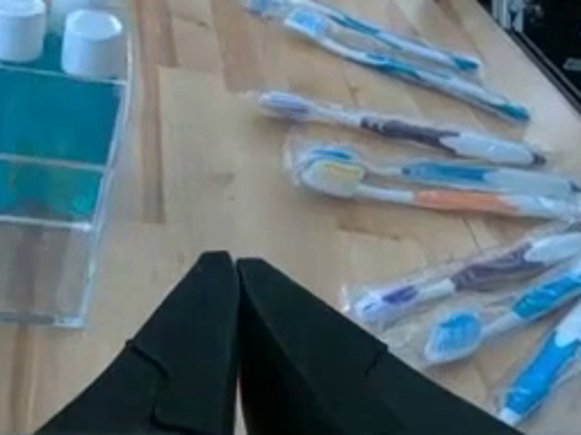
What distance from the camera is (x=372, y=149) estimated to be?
1.508ft

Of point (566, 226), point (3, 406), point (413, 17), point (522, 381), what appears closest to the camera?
point (3, 406)

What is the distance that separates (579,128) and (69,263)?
41.0 centimetres

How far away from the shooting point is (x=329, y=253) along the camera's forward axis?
36.8 centimetres

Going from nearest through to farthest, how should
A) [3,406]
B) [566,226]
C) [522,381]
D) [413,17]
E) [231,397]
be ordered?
[231,397], [3,406], [522,381], [566,226], [413,17]

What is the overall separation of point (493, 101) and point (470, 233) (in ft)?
0.542

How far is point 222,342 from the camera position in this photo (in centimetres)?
7.8

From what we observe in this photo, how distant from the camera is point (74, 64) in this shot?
0.269 metres

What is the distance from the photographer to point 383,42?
0.587 metres

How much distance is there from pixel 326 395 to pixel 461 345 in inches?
11.16

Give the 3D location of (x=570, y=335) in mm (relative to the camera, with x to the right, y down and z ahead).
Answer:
(125, 53, 367)

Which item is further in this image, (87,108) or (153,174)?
(153,174)

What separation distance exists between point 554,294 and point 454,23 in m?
0.350

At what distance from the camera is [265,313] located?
0.087 m

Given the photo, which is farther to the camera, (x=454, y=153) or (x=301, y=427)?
(x=454, y=153)

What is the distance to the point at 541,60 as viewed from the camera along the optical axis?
652 mm

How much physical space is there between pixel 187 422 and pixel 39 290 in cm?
24.8

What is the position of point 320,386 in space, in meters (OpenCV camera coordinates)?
(0.002, 0.015, 0.070)

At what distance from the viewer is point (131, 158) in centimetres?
37.9

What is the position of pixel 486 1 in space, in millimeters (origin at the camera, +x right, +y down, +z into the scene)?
(188, -212, 744)

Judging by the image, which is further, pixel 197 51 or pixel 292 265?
pixel 197 51

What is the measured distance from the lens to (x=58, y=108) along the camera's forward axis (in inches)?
10.47

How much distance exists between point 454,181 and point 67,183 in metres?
0.250
